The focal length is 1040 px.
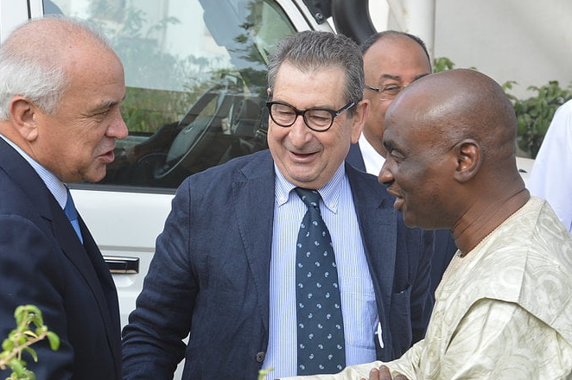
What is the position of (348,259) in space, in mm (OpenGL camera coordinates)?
(193, -215, -3212)

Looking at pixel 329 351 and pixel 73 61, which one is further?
pixel 329 351

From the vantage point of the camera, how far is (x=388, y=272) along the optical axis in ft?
10.5

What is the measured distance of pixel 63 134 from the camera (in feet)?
8.50

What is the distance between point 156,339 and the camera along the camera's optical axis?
3.21 meters

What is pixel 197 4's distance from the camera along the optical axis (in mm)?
4624

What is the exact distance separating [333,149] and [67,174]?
0.88 meters

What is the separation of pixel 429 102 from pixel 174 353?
1.33 metres

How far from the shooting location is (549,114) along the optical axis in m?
9.36

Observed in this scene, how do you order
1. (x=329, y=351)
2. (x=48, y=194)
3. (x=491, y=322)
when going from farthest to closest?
(x=329, y=351)
(x=48, y=194)
(x=491, y=322)

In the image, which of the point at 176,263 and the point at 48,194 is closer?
the point at 48,194

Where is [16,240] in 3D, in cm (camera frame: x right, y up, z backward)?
(-60, -11, -229)

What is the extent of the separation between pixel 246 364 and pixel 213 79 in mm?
1914

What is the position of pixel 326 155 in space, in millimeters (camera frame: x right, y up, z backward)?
(123, 107, -3195)

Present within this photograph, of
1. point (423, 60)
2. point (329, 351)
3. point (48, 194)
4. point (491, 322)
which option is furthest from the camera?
point (423, 60)

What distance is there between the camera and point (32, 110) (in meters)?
2.56

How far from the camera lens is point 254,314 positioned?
3.07 metres

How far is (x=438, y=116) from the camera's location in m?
2.36

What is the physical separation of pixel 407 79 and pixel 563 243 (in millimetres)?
2099

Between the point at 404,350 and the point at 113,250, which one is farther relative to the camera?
the point at 113,250

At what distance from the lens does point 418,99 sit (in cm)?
240

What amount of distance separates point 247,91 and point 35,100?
2.24 metres

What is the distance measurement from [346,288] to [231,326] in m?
0.37
